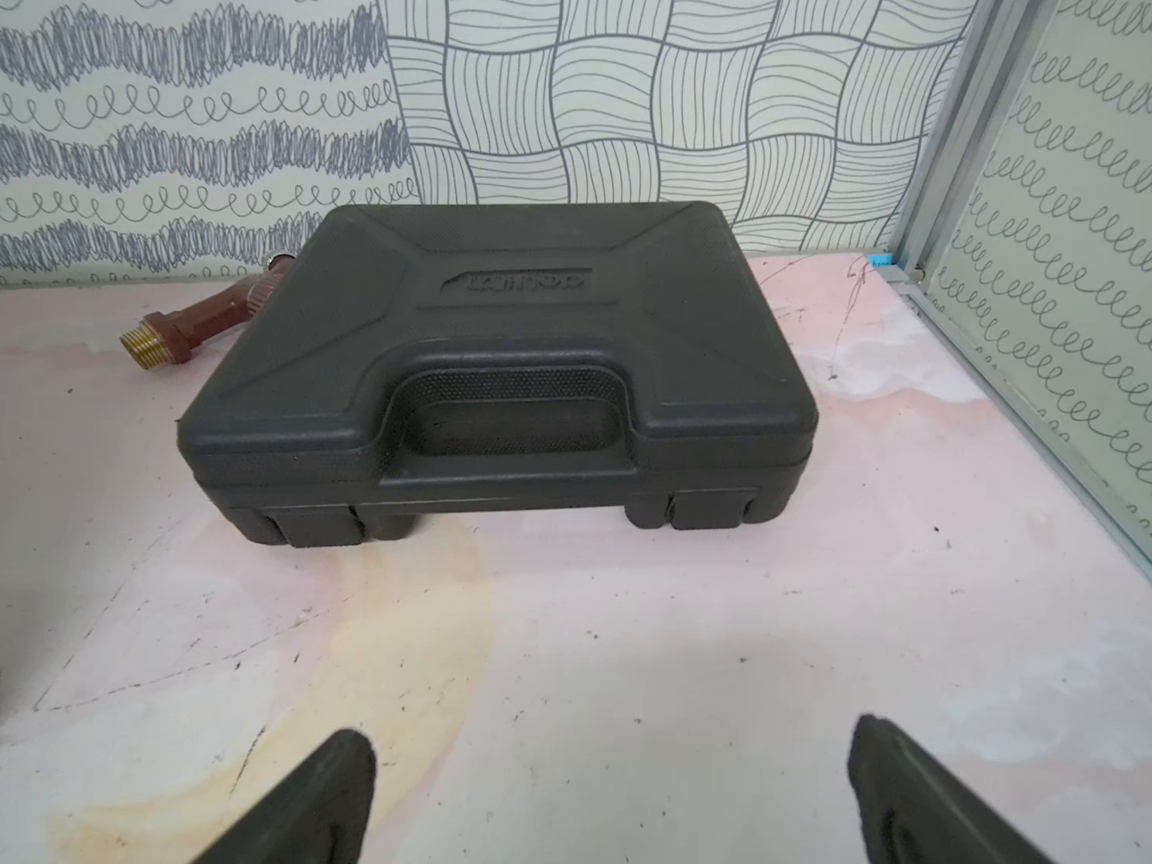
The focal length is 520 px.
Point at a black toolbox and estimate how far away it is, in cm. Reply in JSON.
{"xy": [477, 356], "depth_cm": 20.8}
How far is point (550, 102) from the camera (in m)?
0.356
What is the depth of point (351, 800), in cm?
8.9
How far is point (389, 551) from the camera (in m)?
0.220
